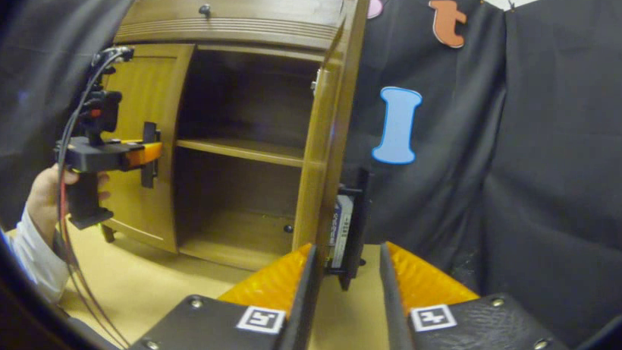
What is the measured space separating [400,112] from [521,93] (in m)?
0.500

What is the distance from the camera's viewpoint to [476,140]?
0.773 meters

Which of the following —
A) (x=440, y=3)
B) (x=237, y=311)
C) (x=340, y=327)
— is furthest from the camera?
(x=440, y=3)

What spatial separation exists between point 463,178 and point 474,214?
193 mm

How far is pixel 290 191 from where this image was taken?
0.825 m

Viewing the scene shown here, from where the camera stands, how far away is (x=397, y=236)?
90.1cm

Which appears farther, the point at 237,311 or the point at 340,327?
the point at 340,327

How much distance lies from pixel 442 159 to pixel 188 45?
88.6cm

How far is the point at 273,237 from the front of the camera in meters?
0.667

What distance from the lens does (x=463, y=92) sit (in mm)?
738

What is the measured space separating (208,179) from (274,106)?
14.48 inches

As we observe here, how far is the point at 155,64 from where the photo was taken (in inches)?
14.97

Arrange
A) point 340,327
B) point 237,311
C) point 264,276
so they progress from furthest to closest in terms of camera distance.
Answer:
point 340,327, point 264,276, point 237,311

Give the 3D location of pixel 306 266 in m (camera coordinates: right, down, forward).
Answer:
(-0.004, 0.057, 0.126)

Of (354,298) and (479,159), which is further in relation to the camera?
(479,159)

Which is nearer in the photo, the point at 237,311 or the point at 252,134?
the point at 237,311

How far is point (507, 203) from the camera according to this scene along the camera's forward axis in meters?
0.650

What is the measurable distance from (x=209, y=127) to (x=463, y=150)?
906 millimetres

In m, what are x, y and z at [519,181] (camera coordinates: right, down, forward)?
(0.701, 0.052, 0.600)

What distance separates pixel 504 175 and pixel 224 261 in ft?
3.074

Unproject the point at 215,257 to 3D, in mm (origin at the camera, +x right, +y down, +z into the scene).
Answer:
(-224, 219, 501)

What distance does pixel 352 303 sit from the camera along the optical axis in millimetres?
527

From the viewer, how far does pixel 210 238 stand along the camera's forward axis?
58.3cm
